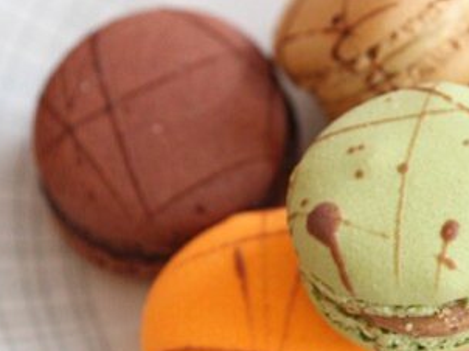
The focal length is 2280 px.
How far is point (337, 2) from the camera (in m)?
0.393
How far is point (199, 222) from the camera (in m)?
0.395
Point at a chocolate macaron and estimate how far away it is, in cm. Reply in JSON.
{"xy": [159, 135], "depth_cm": 39.5}
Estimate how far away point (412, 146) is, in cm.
35.6
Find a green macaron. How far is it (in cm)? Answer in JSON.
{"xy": [426, 222], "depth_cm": 35.0}
